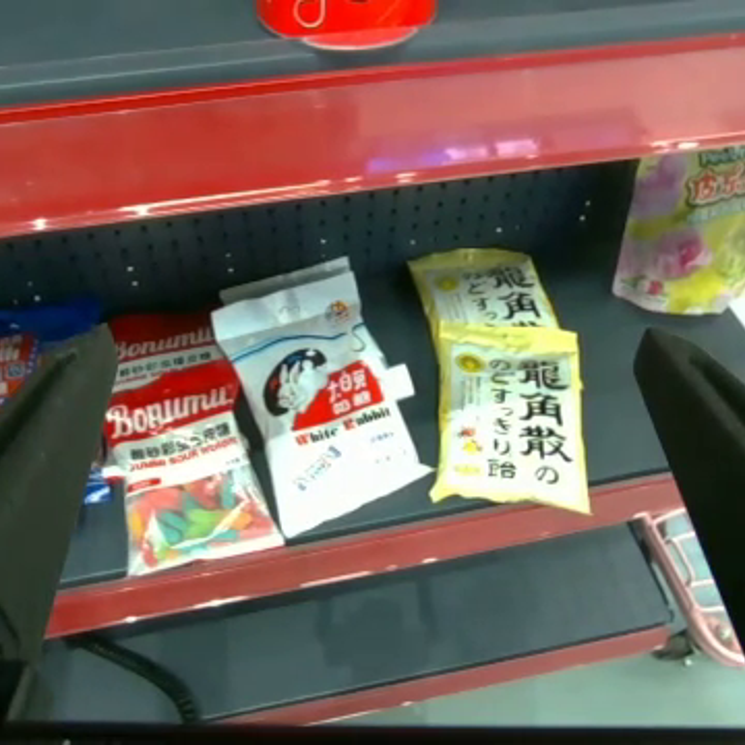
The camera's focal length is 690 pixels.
Q1. What is the longest dimension of the white packet at (296,342)? [centimetres] Reply in plain English.
A1. 20.7 cm end to end.

